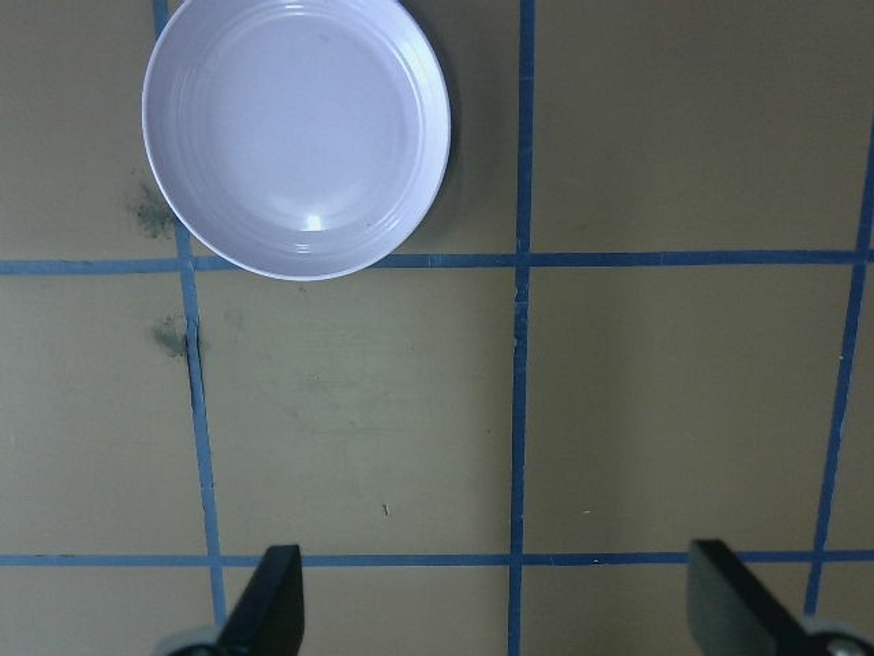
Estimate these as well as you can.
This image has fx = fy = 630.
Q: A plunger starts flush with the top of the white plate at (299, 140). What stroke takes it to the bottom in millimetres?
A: 23
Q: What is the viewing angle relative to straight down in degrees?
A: 13
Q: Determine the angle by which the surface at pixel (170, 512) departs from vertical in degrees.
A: 90
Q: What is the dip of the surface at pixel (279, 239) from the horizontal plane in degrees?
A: 27
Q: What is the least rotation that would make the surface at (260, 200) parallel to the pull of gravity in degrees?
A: 84
